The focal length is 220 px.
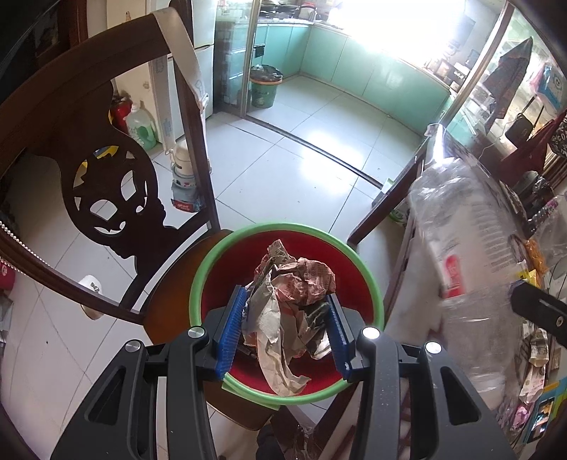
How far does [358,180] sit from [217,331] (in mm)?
1442

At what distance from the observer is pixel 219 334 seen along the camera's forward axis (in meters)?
0.08

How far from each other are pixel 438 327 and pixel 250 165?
1251 mm

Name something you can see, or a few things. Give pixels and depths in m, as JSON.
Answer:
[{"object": "green bucket", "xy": [266, 88], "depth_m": 1.424}]

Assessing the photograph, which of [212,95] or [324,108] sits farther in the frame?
[324,108]

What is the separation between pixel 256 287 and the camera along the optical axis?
0.344 feet

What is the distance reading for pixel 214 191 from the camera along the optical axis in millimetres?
1120

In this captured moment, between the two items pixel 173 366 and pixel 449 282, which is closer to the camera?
pixel 173 366

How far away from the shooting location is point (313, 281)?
10.6cm

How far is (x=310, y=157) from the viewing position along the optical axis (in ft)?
4.50

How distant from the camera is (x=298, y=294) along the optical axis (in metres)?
0.10

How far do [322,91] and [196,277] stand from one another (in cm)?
248.0

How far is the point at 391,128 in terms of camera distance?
6.124ft

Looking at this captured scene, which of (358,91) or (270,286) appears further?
(358,91)

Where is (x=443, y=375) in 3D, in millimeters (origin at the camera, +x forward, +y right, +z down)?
(48, 56, 48)

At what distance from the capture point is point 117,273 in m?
0.81

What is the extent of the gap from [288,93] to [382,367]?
2303mm

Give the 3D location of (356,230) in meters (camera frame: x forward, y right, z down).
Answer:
(1.038, 0.360, -0.038)
